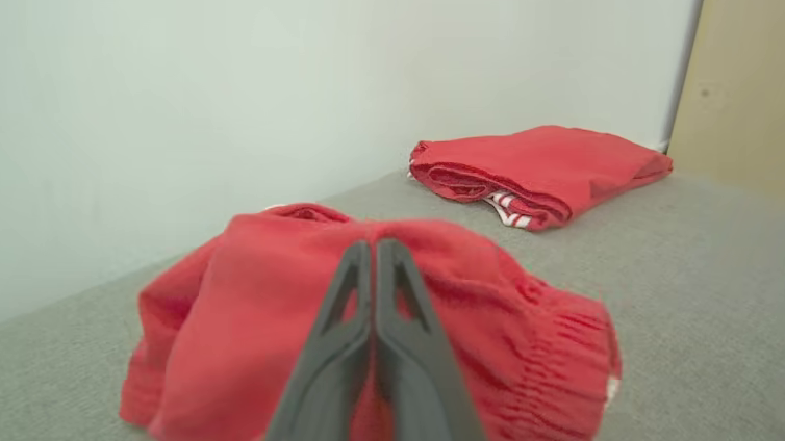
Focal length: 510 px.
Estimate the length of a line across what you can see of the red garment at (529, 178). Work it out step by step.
Real span ≈ 23.1 cm
Opposite edges: (433, 191), (670, 161)
Span in pixels = sqrt((670 - 433)^2 + (191 - 161)^2) = 239 px
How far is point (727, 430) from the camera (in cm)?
24.2
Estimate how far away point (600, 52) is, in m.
0.94
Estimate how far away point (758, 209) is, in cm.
45.4
